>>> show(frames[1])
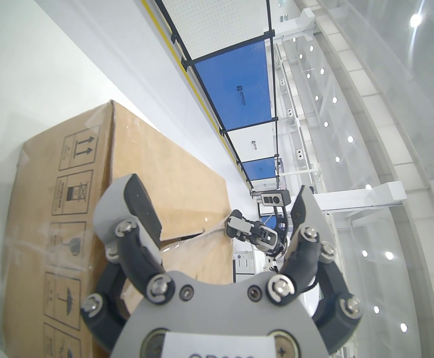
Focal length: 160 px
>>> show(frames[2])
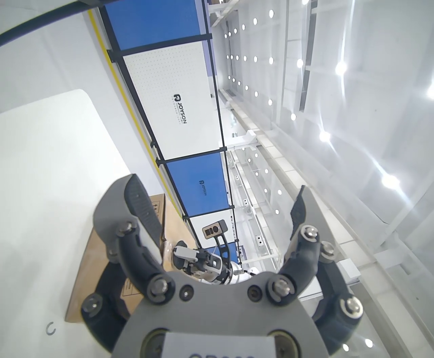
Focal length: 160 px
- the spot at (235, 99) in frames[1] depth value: 2.64 metres
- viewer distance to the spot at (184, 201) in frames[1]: 0.21 metres
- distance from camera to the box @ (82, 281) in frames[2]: 0.27 metres
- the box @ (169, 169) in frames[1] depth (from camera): 0.19 metres
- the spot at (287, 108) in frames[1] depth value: 6.79 metres
